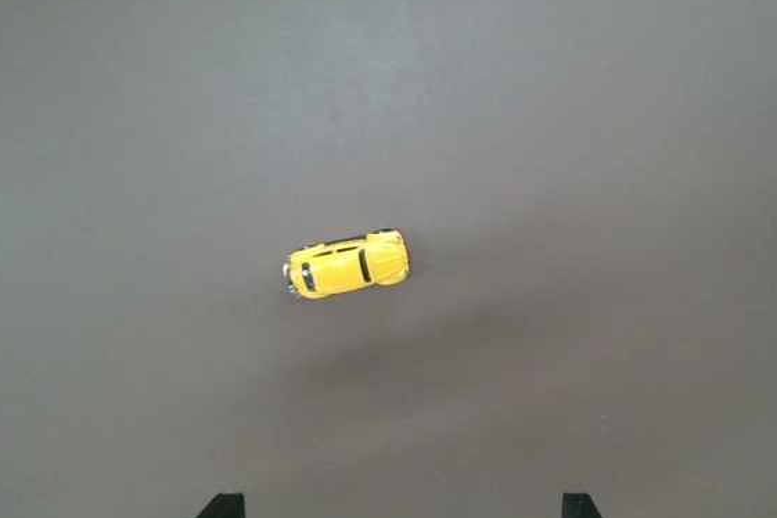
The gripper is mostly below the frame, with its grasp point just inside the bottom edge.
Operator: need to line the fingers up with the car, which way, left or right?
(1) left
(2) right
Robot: 1
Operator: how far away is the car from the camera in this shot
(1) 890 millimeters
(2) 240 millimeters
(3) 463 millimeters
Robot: 3
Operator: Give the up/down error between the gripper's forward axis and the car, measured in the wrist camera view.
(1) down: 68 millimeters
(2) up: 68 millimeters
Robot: 2
